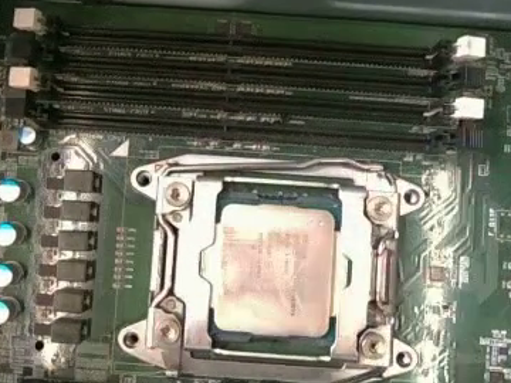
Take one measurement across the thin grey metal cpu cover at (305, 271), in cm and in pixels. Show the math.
Real size ≈ 8.3 cm
Opposite edges: (152, 264), (397, 276)
Size in pixels = sqrt((397 - 152)^2 + (276 - 264)^2) = 245 px
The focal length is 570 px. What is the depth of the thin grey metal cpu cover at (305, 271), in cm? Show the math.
Depth = focal length * real size / size in pixels = 570 * 8.3 / 245 = 19.3 cm
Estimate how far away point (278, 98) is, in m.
0.197
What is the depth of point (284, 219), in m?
0.189
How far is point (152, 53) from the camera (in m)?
0.201
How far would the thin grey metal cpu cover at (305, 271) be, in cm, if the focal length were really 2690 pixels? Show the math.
Depth = focal length * real size / size in pixels = 2690 * 8.3 / 245 = 91.1 cm
